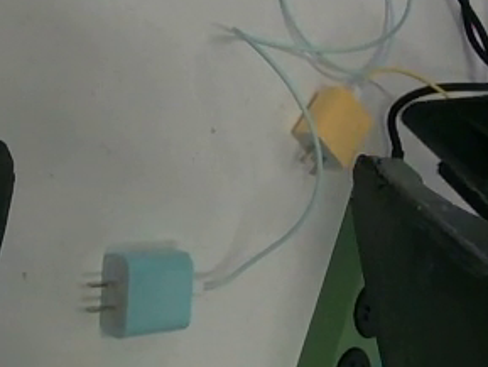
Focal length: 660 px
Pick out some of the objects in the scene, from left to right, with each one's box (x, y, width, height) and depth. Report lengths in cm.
light blue charger: [100, 247, 94, 91]; 34.2 cm
yellow charger: [292, 86, 81, 83]; 45.1 cm

